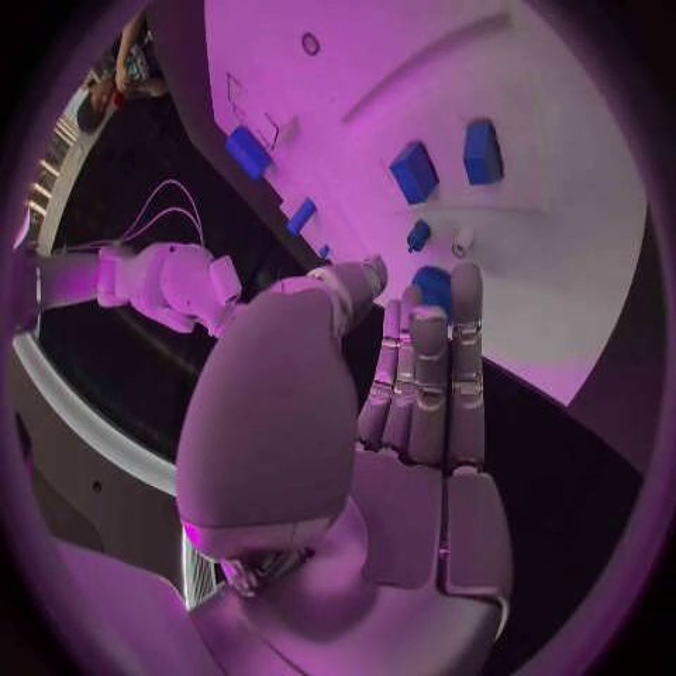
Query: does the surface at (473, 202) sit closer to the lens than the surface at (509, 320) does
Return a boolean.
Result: true
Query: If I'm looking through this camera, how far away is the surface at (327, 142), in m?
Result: From the viewpoint of this photo, the surface at (327, 142) is 0.120 m away.
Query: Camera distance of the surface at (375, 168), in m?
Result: The surface at (375, 168) appears at a camera distance of 0.110 m.
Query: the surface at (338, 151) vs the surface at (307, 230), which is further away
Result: Between the surface at (338, 151) and the surface at (307, 230), the more distant from the lens is the surface at (307, 230).
